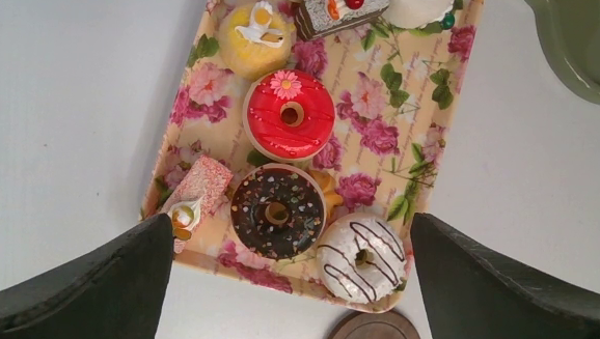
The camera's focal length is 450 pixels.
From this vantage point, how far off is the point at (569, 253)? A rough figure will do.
419 mm
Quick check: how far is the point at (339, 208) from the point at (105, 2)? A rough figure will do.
233 mm
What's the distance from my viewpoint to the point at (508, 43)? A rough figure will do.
402 mm
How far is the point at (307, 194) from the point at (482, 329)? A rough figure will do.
215 mm
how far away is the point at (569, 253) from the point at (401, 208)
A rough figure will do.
181 mm
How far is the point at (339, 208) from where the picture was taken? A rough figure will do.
357 mm
